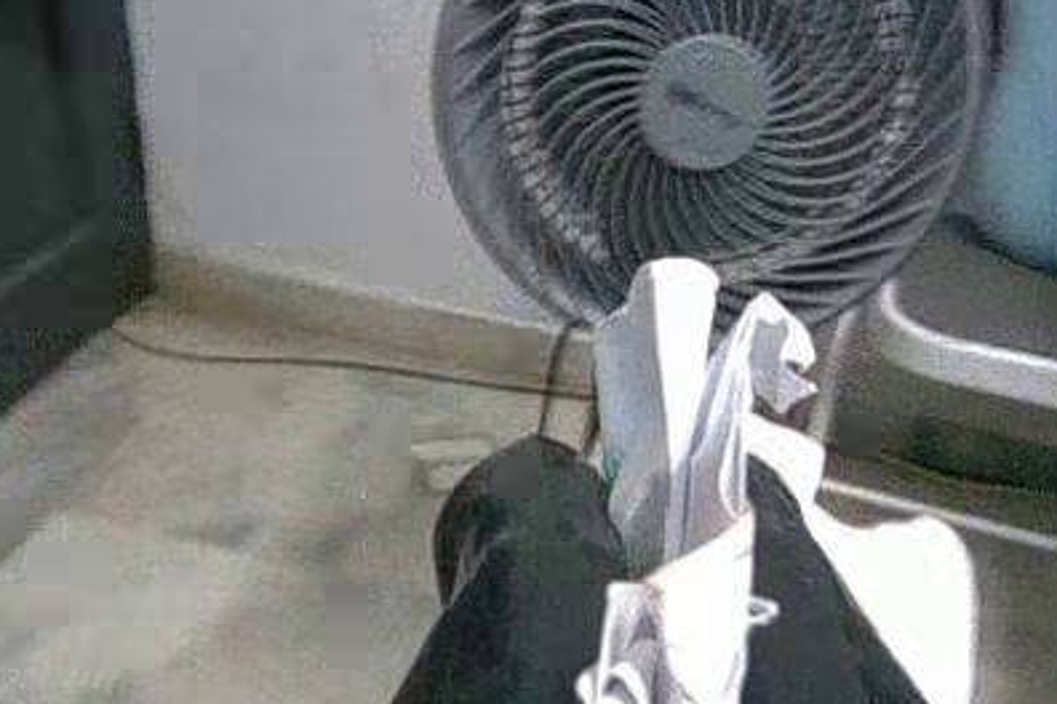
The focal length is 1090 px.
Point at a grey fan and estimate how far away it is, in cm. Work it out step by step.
Location: (714, 28)
Endpoints: (436, 70), (983, 70)
Size in the image = 983 - 436 = 547 px
Actual size ≈ 24.8 cm
Depth = focal length × actual size / size in the image = 1090 × 24.8 / 547 = 49.4 cm
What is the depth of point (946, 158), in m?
0.499
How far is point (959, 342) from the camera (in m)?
0.911
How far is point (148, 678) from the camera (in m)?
1.014
